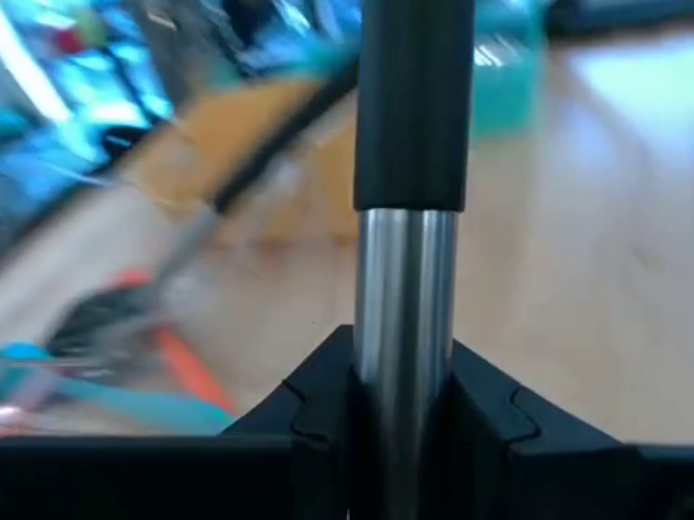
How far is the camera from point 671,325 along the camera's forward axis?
0.22 m

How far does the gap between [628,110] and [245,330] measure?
1.118 ft

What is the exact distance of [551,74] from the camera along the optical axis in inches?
18.17

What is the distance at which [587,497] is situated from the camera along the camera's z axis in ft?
0.14

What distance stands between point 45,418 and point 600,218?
14.56 inches

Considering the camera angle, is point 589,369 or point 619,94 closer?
point 589,369

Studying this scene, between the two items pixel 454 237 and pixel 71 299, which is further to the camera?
pixel 71 299

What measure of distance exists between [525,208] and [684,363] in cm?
14.0

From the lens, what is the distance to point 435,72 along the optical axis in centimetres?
7.3

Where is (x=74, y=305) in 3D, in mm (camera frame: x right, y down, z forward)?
(-215, 36, 364)

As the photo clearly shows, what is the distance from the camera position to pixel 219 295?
0.34m

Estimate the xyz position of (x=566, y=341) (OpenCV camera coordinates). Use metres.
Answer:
(0.107, 0.040, 0.230)

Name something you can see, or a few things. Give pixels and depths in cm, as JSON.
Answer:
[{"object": "utensil handle", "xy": [412, 217], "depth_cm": 7.3}]

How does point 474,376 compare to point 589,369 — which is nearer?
point 474,376

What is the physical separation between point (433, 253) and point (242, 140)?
40.5 cm

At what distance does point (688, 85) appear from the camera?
0.38 m

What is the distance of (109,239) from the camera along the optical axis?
46.2 cm

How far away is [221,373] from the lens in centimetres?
27.9
